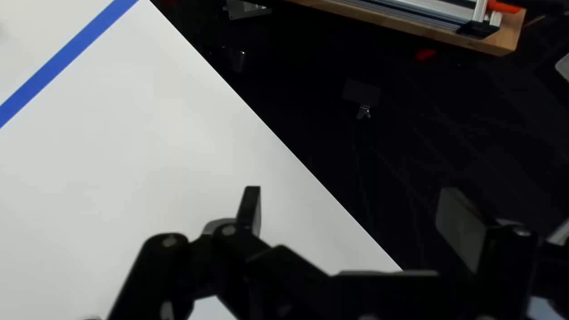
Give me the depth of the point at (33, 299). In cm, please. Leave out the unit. 50.1
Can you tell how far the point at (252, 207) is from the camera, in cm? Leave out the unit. 13.4
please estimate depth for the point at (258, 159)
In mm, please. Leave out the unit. 495
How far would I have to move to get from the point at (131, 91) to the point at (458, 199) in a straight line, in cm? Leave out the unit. 48.2
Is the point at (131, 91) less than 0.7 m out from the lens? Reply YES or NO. YES
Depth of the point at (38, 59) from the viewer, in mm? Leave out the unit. 496
